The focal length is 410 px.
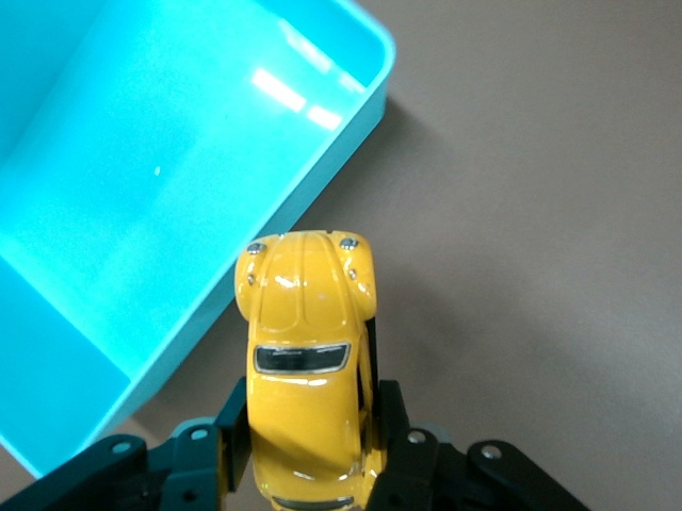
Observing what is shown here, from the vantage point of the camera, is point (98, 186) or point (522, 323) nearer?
point (522, 323)

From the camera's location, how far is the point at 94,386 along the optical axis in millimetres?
315

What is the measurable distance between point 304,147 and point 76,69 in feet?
0.647

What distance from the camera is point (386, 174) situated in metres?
0.295

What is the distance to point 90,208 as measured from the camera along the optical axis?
33.5 cm

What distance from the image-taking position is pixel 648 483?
0.289 m

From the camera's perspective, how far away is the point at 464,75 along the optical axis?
0.280 meters

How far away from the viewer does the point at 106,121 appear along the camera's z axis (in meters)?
0.326

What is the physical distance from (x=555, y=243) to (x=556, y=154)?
6.0 centimetres

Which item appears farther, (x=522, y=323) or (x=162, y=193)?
(x=162, y=193)

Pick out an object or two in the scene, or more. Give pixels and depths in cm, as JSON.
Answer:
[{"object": "yellow beetle car", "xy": [306, 361], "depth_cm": 12.0}]

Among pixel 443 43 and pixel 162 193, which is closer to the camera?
pixel 443 43

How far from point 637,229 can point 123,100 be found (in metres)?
0.387

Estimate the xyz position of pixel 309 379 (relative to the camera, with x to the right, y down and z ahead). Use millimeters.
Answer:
(-10, 35, 119)

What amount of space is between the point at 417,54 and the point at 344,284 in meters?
0.223

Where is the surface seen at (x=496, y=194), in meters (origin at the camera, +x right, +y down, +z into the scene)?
(0.105, -0.046, 0.285)

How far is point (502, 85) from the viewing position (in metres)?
0.277

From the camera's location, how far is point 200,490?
0.285 feet
